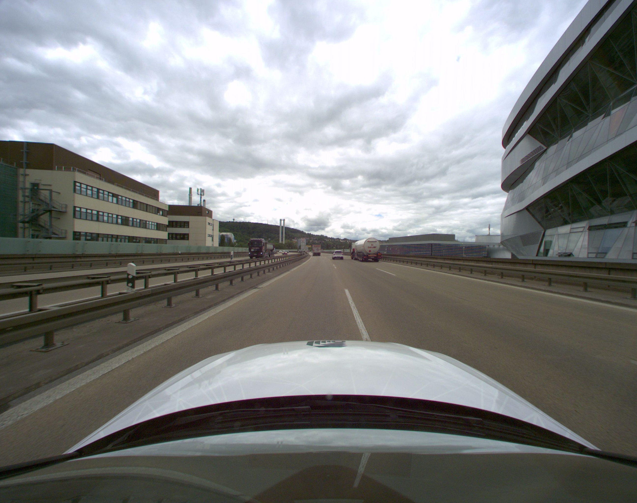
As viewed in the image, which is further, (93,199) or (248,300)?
(93,199)

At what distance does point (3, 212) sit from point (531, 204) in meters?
87.1

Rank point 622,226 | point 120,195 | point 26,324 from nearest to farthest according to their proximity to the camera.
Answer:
point 26,324 < point 622,226 < point 120,195

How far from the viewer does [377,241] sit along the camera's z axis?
105 ft

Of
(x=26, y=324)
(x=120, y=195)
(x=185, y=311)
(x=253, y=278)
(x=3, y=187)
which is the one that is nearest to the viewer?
(x=26, y=324)

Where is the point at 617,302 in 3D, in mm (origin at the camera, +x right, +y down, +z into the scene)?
(8354, 1454, 6751)

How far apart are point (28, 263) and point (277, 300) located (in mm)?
17994

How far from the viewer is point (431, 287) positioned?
31.9 ft

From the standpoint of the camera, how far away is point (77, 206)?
134 feet

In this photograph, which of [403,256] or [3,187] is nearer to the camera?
[403,256]

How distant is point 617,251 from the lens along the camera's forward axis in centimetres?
2780

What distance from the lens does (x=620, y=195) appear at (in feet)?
90.4

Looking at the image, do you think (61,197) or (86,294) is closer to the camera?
(86,294)

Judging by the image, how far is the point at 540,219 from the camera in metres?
42.5

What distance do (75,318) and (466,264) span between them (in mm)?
17422

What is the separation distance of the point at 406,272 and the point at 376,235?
15.4 m

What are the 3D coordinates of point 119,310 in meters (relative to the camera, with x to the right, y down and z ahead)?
(-3.77, 1.10, 4.41)

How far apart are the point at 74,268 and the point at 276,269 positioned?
14715 mm

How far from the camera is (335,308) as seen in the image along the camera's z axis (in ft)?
21.0

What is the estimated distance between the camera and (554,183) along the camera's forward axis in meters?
35.2

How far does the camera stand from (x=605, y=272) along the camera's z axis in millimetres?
8664

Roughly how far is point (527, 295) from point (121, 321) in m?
11.5

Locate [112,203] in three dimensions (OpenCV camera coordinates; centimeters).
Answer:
(-4320, -939, 4895)
